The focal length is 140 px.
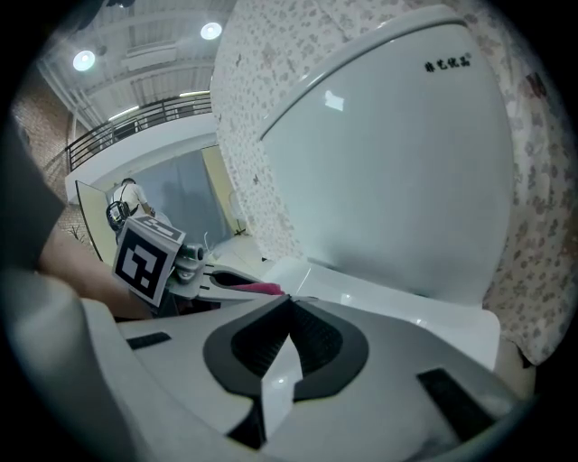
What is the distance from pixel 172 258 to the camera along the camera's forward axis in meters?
0.098

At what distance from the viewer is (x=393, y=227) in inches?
5.63

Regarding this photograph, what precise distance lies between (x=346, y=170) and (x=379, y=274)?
16.4 cm

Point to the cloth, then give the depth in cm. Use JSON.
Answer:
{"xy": [259, 288], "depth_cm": 18.2}

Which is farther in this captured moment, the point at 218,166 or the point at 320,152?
the point at 218,166

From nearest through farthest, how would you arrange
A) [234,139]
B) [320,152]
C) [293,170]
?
[320,152]
[293,170]
[234,139]

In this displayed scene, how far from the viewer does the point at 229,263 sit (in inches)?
59.36

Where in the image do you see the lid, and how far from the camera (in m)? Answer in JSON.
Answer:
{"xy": [397, 171], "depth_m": 0.112}

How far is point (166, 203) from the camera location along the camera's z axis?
1803 millimetres

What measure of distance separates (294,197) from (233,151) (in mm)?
1009

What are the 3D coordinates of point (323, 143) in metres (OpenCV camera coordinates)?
(0.044, -0.111, 0.159)

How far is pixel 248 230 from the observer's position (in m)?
2.413

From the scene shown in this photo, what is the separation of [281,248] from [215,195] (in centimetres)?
186.9

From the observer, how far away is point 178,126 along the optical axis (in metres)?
2.116

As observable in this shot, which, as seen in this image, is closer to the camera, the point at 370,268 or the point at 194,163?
the point at 370,268

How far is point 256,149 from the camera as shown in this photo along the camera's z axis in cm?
69.8

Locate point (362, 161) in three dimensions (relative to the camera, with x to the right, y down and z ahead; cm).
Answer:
(8.3, -7.7, 13.5)

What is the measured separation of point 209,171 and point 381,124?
2.651 meters

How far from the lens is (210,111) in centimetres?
238.9
